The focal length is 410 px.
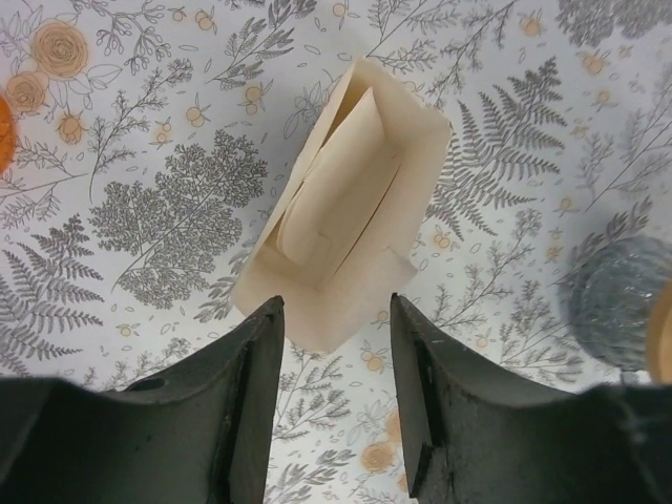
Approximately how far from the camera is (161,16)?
29.8 cm

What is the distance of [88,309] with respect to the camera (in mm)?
327

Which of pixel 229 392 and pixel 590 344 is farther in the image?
pixel 590 344

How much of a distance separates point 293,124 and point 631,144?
0.904ft

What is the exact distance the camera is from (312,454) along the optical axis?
0.36 m

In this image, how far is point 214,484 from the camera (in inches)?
2.69

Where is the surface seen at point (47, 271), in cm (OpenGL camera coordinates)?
(-23.2, -1.4, -32.1)

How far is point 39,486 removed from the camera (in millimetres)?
31

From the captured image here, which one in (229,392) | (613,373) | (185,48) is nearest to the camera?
(229,392)

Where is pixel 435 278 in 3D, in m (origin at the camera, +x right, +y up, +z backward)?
(0.077, -0.021, -0.341)

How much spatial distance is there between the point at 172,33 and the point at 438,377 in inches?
12.68

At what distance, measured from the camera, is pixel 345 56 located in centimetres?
31.0

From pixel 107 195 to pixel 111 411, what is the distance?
32.4 cm

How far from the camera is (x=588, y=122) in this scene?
329 mm

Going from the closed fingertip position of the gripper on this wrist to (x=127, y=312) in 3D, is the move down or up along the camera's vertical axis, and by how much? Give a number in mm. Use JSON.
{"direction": "down", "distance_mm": 28}

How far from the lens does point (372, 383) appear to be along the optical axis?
0.35m

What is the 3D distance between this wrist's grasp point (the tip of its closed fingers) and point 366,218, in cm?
18.1

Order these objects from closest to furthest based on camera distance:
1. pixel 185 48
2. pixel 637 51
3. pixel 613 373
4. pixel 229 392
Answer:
pixel 229 392
pixel 185 48
pixel 637 51
pixel 613 373

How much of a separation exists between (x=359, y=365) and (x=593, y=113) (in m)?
0.28

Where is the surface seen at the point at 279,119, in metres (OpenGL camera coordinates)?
(-0.048, 0.103, -0.315)

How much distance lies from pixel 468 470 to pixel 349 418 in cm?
31.4

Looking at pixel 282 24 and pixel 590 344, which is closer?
pixel 282 24

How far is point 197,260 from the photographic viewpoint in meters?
0.33

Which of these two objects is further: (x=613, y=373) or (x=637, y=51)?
(x=613, y=373)

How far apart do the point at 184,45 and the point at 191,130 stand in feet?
0.20

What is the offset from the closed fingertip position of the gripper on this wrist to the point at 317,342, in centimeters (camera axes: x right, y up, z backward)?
(-1.1, -2.6, -6.0)

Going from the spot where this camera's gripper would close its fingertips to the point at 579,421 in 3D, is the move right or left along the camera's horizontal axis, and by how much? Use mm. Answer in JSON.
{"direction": "right", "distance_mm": 22}
